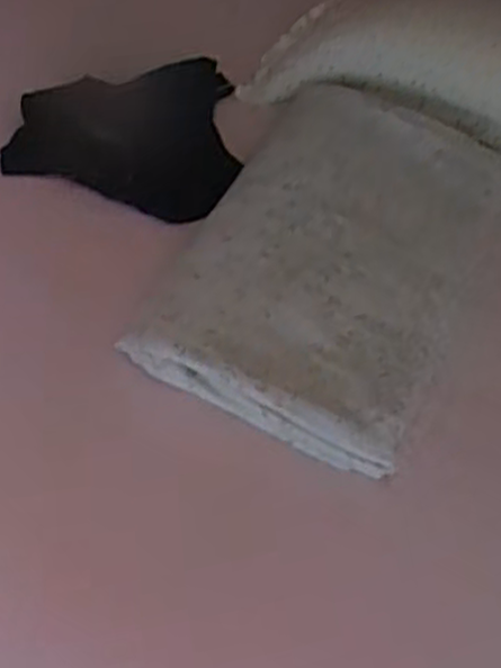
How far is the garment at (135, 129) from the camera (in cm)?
124.1
